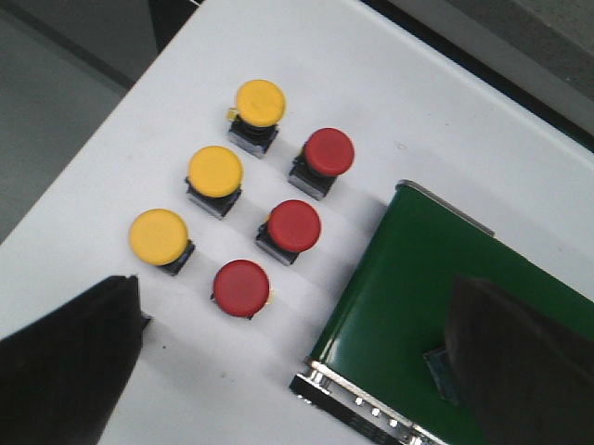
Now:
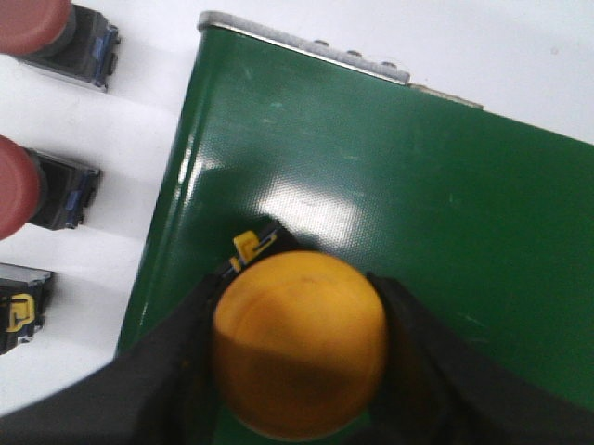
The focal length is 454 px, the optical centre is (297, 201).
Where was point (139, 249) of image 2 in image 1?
[311, 290]
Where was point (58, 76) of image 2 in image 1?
[306, 187]
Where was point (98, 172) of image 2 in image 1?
hidden
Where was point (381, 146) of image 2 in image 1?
[476, 262]
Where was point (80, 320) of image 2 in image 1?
[268, 321]
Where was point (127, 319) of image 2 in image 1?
[336, 312]
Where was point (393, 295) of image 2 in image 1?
on the gripper
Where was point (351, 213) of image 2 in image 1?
hidden
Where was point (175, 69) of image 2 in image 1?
[355, 199]
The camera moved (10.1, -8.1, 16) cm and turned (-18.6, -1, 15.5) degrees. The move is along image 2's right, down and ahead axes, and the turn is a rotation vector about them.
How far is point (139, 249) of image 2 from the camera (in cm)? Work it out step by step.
Match in image 1: (311, 290)
Lens distortion: small
Without the rotation = (311, 290) rotated by (18.6, 1, -15.5) degrees = (322, 135)
Parallax in x = 322 - 139 = 183 px
Pixels from centre = 322 - 297 = 25 px
Depth = (focal length * move right - pixels from centre * move ahead) / parallax = (454 * 10.1 - 25 * 16) / 183 = (4585.4 - 400) / 183 = 4185.4 / 183 = 22.9 cm
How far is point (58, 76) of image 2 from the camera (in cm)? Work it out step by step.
Match in image 1: (306, 187)
Lens distortion: small
Without the rotation = (306, 187) rotated by (18.6, 1, -15.5) degrees = (290, 31)
Parallax in x = 290 - 58 = 232 px
Pixels from centre = 290 - 297 = -7 px
Depth = (focal length * move right - pixels from centre * move ahead) / parallax = (454 * 10.1 - (-7) * 16) / 232 = (4585.4 - (-112)) / 232 = 4697.4 / 232 = 20.2 cm
